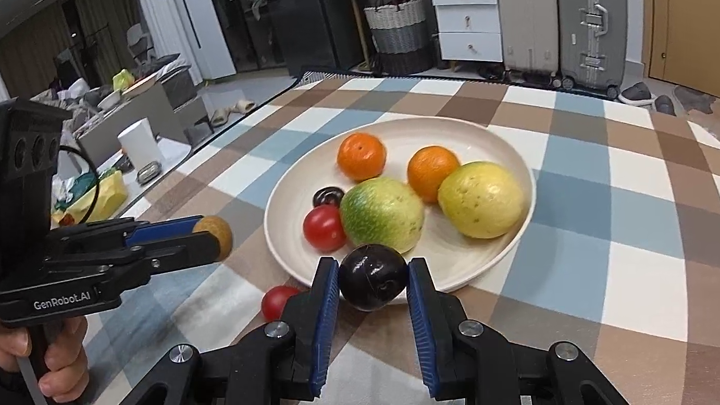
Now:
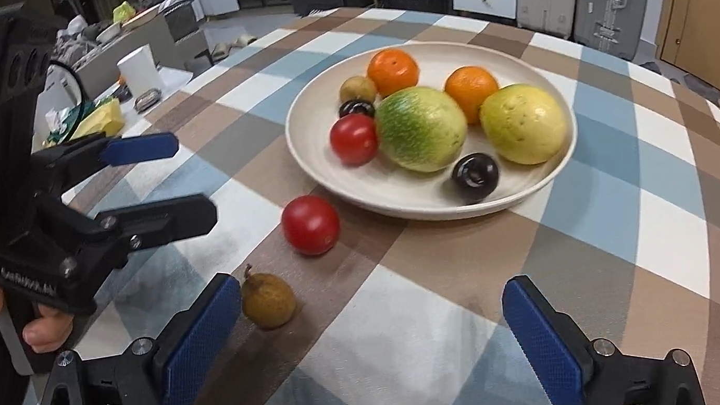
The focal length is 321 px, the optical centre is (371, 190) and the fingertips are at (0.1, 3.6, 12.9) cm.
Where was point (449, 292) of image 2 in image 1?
[409, 366]
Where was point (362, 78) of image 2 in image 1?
[334, 164]
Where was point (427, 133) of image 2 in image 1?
[384, 225]
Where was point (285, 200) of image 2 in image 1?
[266, 287]
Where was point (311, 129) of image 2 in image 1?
[290, 217]
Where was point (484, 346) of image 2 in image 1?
out of view
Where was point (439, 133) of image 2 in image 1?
[396, 224]
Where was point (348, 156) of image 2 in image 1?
[320, 246]
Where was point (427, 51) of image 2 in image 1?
[396, 127]
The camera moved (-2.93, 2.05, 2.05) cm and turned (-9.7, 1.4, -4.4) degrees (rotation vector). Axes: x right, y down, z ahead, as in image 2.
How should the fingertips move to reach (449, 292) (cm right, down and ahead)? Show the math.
Same point in image 1: (409, 366)
Lens distortion: large, but it has little effect on this depth
With the camera's turn undone = (409, 366) rotated by (9.7, -1.4, 4.4) degrees = (388, 302)
Parallax in x = 388 - 449 = -61 px
Pixels from centre = 388 - 371 = 17 px
Depth = (focal length * move right - pixels from centre * move ahead) / parallax = (321 * (-2.93) - 17 * 2.05) / (-61) = (-940.53 - 34.85) / (-61) = -975.38 / (-61) = 16.0 cm
Right of the camera ~ 4.1 cm
Down from the camera ~ 5.3 cm
From the fingertips = (right, down, depth) - fingertips = (4.1, 5.3, 16.0) - (0.1, 3.6, 12.9) = (4.0, 1.7, 3.1) cm
Between the fingers? no
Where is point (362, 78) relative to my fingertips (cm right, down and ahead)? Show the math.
Same point in image 1: (334, 164)
Lens distortion: small
With the camera's turn undone = (334, 164) rotated by (9.7, -1.4, 4.4) degrees = (329, 105)
Parallax in x = 329 - 362 = -33 px
Pixels from centre = 329 - 371 = -42 px
Depth = (focal length * move right - pixels from centre * move ahead) / parallax = (321 * (-2.93) - (-42) * 2.05) / (-33) = (-940.53 - (-86.1)) / (-33) = -854.43 / (-33) = 25.9 cm
Right of the camera ~ -0.7 cm
Down from the camera ~ -9.5 cm
From the fingertips = (right, down, depth) - fingertips = (-0.7, -9.5, 25.9) - (0.1, 3.6, 12.9) = (-0.8, -13.1, 13.0) cm
Between the fingers? no
